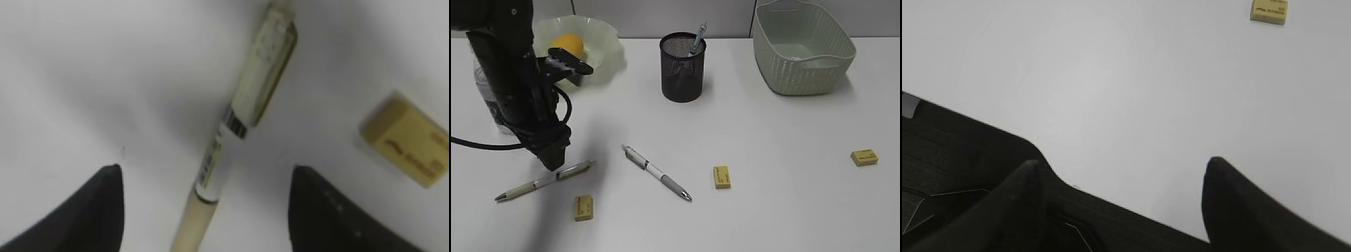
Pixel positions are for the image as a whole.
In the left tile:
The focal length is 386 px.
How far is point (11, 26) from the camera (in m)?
0.151
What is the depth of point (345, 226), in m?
0.083
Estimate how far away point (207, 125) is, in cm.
16.5
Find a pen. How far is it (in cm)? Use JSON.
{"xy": [240, 125], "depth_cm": 15.7}
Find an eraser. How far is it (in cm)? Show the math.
Location: (407, 150)
Endpoints: (392, 163), (429, 118)
Size in the image = sqrt((429 - 392)^2 + (163 - 118)^2) = 58 px
Actual size: about 2.3 cm
Distance = focal length * actual size / size in the image = 386 * 2.3 / 58 = 15.3 cm
